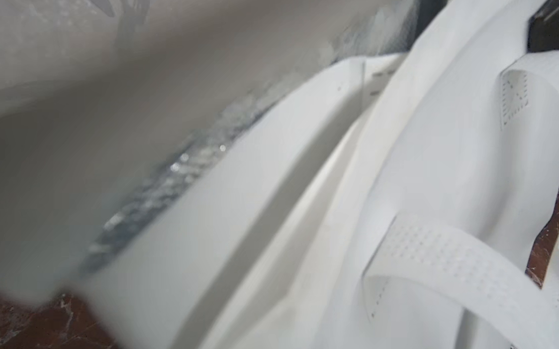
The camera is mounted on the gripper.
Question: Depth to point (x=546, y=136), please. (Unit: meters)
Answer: about 0.152 m

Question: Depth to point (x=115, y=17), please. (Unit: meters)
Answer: about 0.464 m

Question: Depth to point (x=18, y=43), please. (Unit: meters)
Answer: about 0.411 m

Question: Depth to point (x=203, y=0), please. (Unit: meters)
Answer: about 0.533 m

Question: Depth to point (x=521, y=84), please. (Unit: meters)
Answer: about 0.143 m

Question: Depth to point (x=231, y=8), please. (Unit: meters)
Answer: about 0.565 m

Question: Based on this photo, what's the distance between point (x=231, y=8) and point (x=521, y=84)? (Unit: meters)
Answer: about 0.502 m

